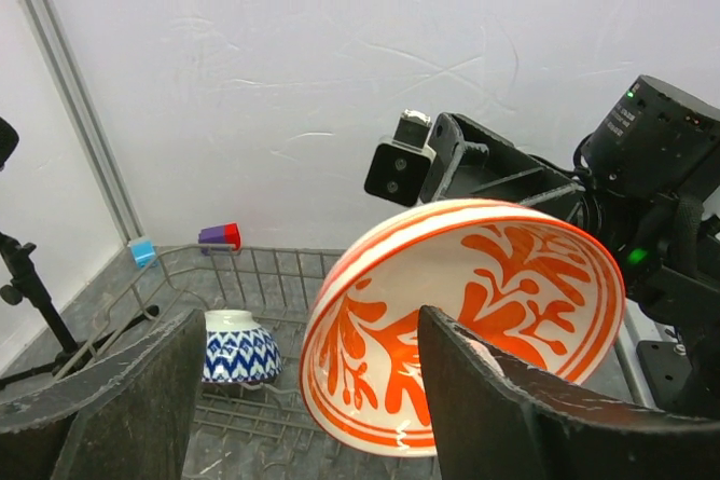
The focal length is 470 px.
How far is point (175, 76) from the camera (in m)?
0.644
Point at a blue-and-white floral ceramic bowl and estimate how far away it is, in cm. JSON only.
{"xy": [244, 353], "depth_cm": 43.5}
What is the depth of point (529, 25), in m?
0.511
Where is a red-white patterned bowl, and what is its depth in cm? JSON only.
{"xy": [479, 258], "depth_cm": 17.8}
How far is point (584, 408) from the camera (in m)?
0.071
